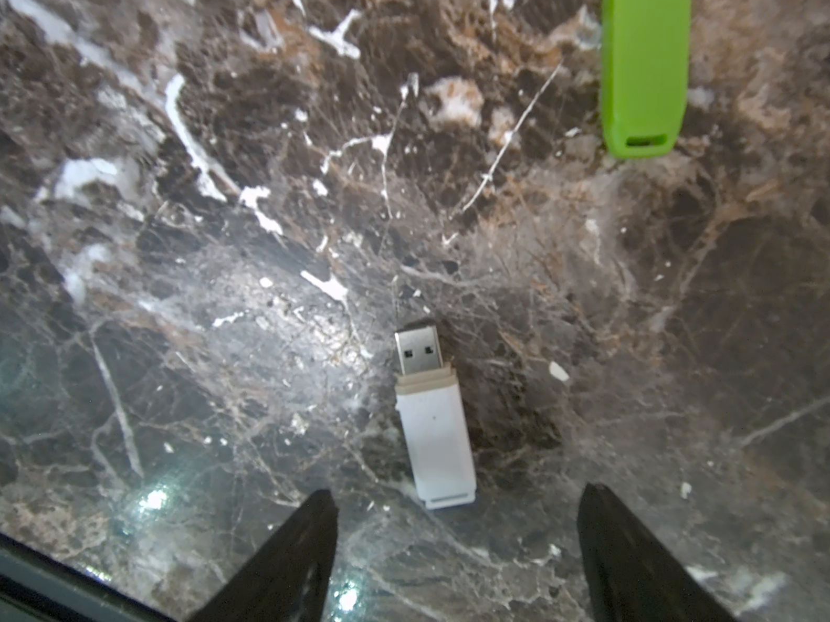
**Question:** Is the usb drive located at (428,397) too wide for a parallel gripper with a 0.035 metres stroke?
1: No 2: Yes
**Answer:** 1

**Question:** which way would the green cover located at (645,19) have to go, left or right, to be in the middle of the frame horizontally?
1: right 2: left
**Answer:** 2

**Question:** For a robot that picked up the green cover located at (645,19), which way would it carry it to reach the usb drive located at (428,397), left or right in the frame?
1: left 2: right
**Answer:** 1

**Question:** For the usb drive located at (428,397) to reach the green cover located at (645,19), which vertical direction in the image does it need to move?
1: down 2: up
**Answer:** 2

